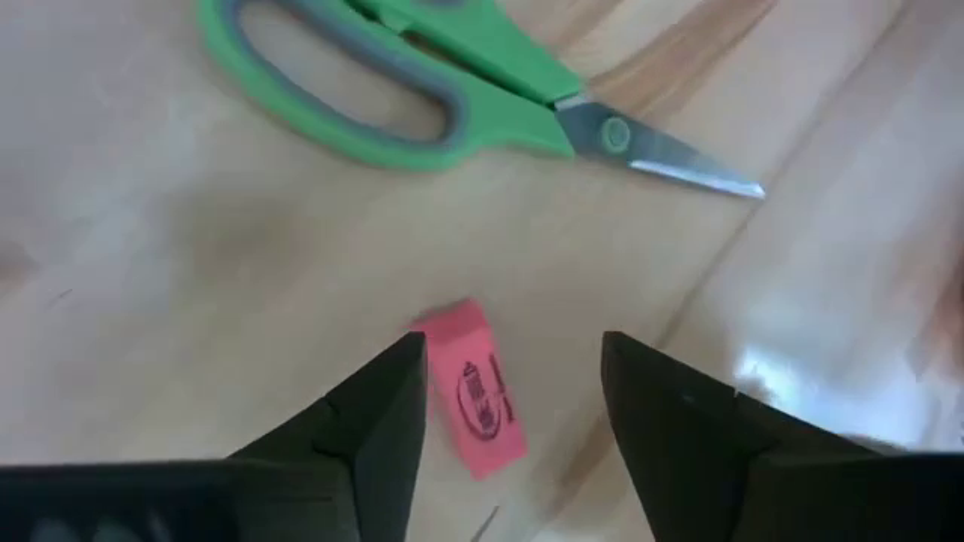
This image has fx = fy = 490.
From the camera's view, the green-handled scissors is located, with respect to the hand, on the left.
The gripper is, relative to the small pink eraser in this image, on the right.
In image terms, the vertical direction the small pink eraser must move to reach the green-handled scissors is up.
